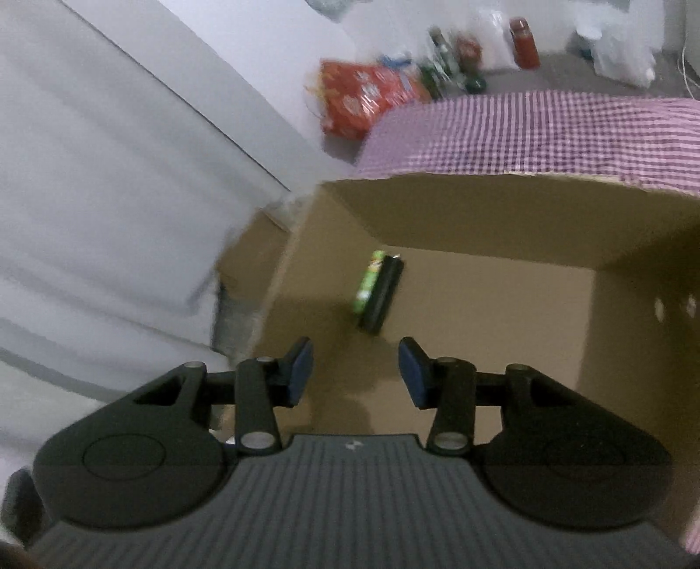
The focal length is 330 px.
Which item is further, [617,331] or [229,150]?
[229,150]

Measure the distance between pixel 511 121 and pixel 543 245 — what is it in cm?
20.1

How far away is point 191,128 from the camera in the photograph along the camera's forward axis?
1.043 metres

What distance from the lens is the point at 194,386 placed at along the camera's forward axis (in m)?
0.073

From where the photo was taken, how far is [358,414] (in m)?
0.309

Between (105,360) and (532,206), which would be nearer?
(532,206)

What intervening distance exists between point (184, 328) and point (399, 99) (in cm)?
117.6

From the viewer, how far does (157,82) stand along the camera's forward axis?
868mm

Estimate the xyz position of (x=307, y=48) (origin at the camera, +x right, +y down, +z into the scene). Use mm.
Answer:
(-191, -856, 999)

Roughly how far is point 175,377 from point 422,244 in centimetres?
29.6

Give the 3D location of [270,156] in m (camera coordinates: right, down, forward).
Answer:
(-0.347, -0.472, 1.190)

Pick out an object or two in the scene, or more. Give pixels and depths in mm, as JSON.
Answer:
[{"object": "box", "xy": [481, 219], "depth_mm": 255}]

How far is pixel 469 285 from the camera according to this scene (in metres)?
0.307

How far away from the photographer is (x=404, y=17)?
1.000m

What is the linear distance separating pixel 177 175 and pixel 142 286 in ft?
1.427

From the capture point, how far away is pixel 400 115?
1.551 ft

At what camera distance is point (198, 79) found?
33.85 inches
